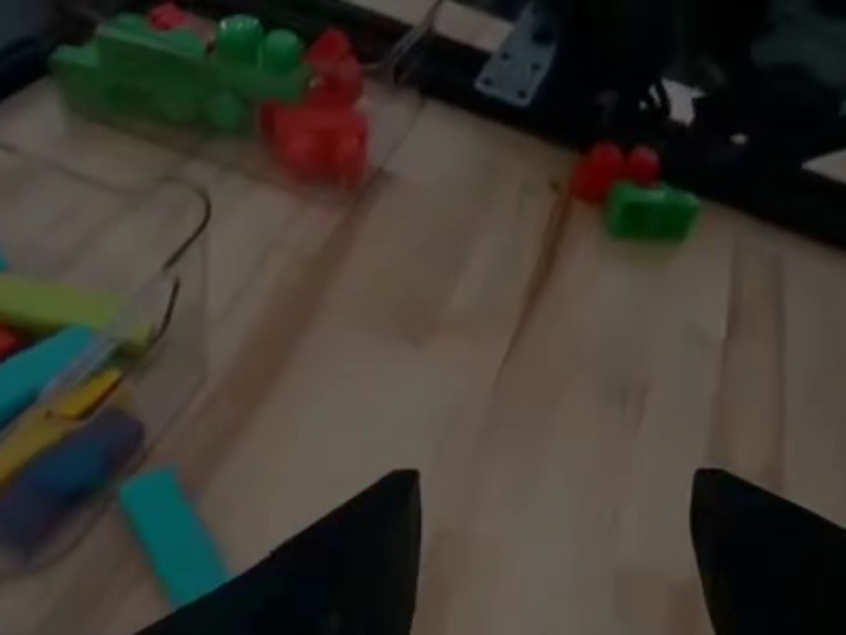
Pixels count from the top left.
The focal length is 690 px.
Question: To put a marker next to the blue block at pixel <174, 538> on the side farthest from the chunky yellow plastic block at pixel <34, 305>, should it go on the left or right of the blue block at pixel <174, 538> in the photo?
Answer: right

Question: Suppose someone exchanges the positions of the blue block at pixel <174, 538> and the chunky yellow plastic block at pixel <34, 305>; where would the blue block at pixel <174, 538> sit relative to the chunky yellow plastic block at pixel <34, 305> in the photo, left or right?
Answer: left

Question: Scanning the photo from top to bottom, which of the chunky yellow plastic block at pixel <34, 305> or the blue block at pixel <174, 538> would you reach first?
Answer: the chunky yellow plastic block

